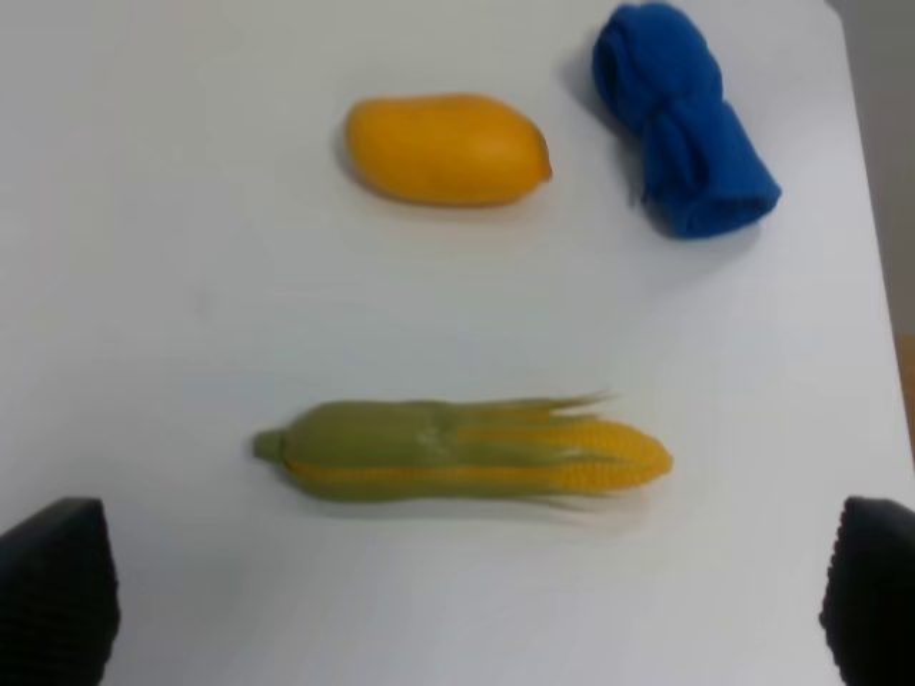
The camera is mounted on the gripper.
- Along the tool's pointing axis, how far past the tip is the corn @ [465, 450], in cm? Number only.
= 25.9
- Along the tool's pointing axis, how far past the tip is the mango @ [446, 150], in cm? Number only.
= 38.1
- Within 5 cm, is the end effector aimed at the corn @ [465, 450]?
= No.
